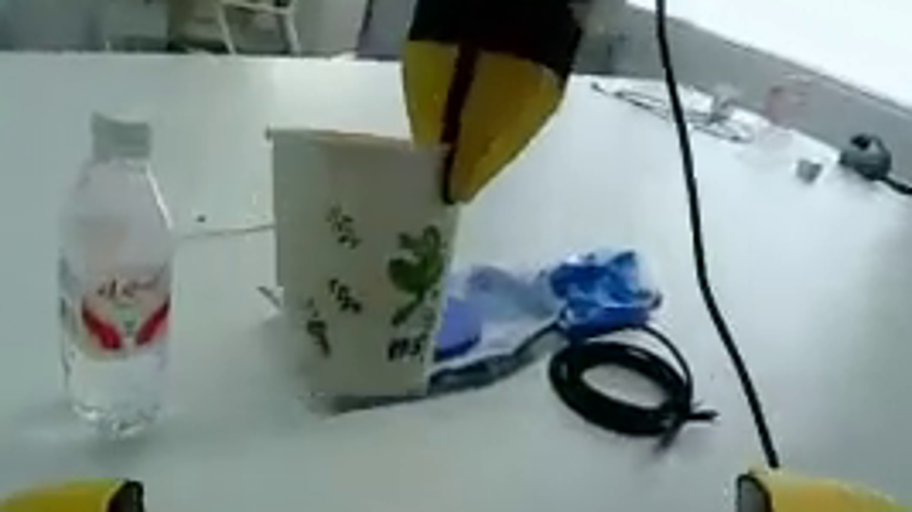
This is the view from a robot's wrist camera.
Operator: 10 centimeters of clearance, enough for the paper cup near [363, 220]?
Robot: Yes
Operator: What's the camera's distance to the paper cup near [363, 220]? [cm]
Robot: Roughly 20.7 centimeters
